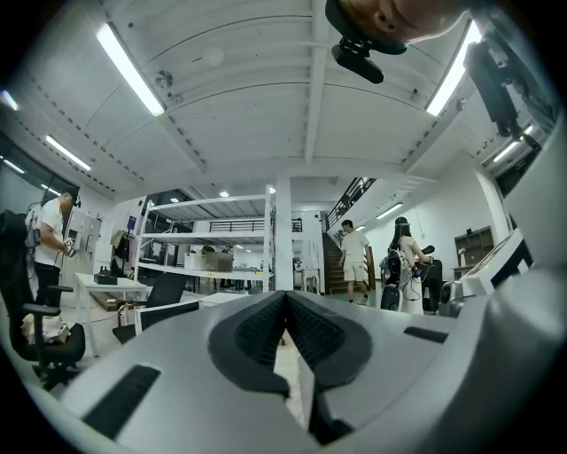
Query: Is the spot at pixel [326, 121] more than 10 ft from where the picture was taken?
(A) Yes (B) No
Result: B
Query: Distance from camera to the spot at pixel [261, 176]: does it exceed 5 ft?
(A) No (B) Yes
Result: B
Query: How far away does the spot at pixel [237, 207] sit from the point where this was shot?
(A) 12 ft (B) 3 ft (C) 5 ft
Result: C
Query: Given the spot at pixel [163, 197] and the spot at pixel [277, 197], return the one closer to the camera.
(A) the spot at pixel [163, 197] (B) the spot at pixel [277, 197]
Result: B
Query: How far does the camera sit from the spot at pixel [252, 173]?
(A) 7 ft (B) 5 ft
Result: A
